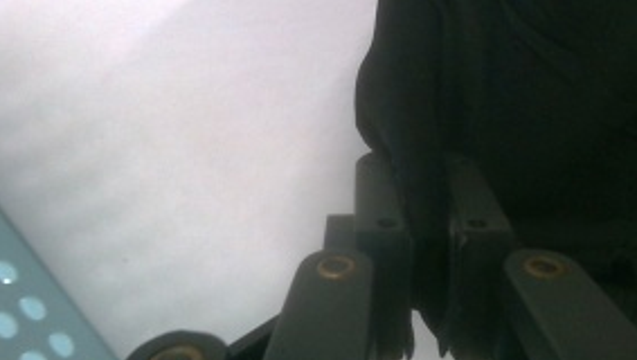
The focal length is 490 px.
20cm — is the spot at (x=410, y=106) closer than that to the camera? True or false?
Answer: true
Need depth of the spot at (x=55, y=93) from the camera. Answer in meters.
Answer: approximately 0.188m
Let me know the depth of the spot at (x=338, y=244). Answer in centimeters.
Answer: approximately 8.7cm
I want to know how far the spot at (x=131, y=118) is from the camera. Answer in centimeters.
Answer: approximately 18.9cm
